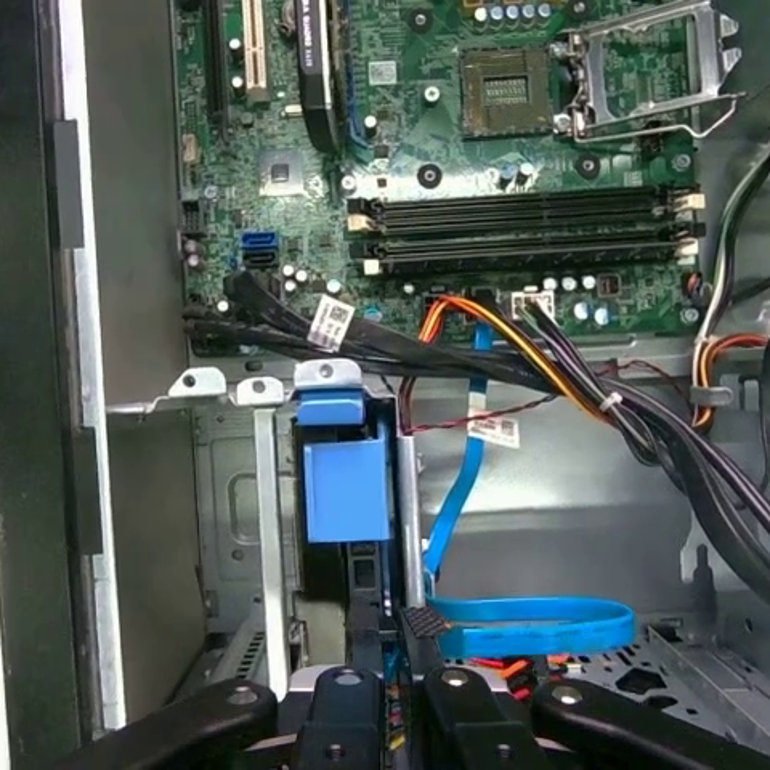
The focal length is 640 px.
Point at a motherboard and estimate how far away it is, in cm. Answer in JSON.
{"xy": [382, 159], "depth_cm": 30.4}
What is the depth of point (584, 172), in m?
0.300
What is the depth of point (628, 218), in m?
0.292
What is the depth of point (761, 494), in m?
0.221
